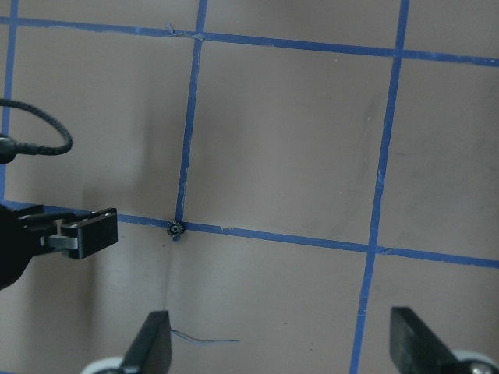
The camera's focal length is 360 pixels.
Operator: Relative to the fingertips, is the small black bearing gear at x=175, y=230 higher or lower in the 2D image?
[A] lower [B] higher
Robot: B
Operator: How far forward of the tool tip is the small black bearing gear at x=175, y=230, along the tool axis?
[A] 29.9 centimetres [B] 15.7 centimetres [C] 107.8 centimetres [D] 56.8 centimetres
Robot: A
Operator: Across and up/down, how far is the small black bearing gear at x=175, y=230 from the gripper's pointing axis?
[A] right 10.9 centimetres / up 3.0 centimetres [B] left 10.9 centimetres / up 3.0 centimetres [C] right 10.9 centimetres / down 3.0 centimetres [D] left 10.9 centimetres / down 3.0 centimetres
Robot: D
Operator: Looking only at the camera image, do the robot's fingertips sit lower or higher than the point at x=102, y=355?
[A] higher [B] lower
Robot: A
